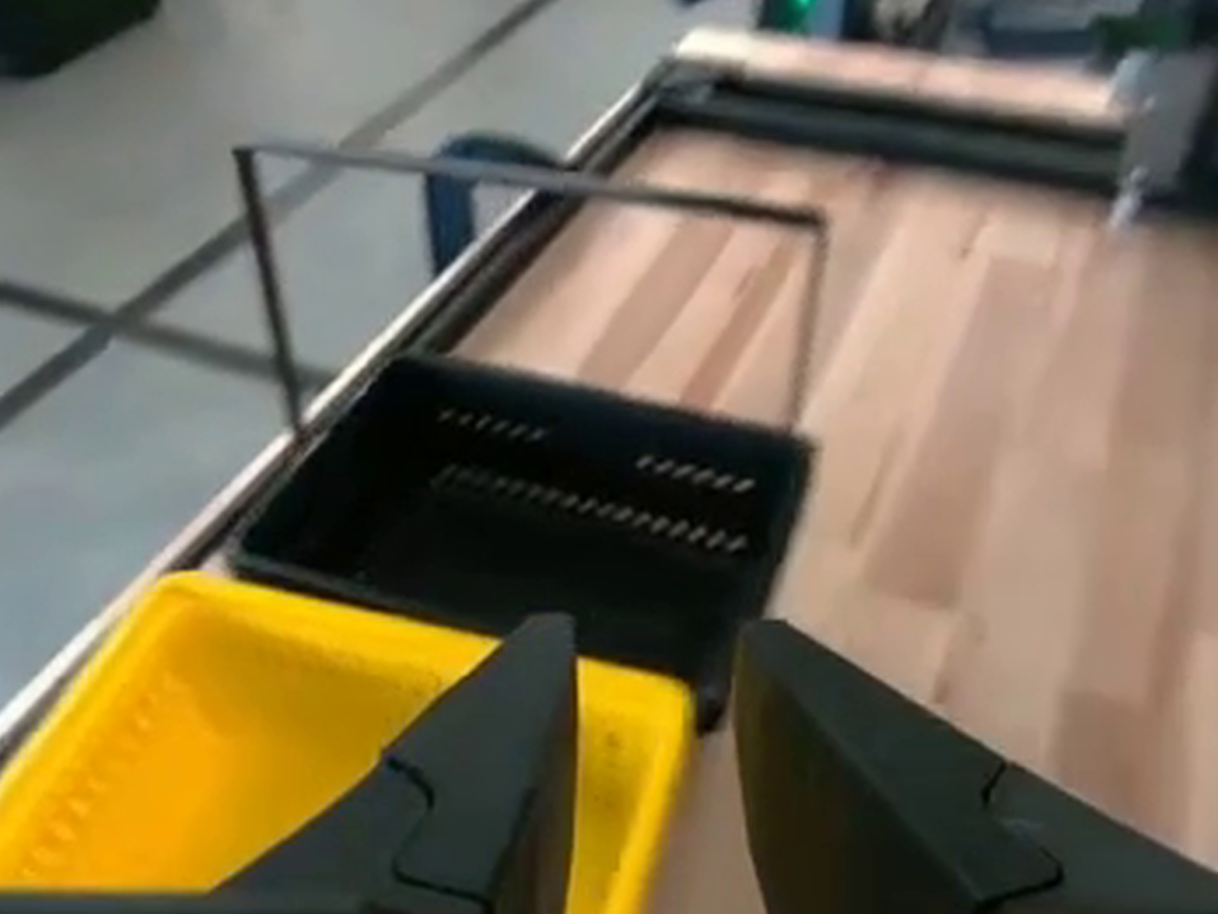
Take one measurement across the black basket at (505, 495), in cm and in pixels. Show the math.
Real size ≈ 16.0 cm
Opposite edges: (321, 441), (767, 587)
Size in the image = √((767 - 321)² + (587 - 441)²) = 469 px
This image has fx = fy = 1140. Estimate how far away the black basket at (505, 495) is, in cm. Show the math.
Depth = focal length · real size / size in the image = 1140 · 16.0 / 469 = 38.9 cm
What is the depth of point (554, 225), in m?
0.688
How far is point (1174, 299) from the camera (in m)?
0.611
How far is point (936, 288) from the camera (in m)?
0.627
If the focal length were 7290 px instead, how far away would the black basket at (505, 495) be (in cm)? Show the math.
Depth = focal length · real size / size in the image = 7290 · 16.0 / 469 = 248.7 cm
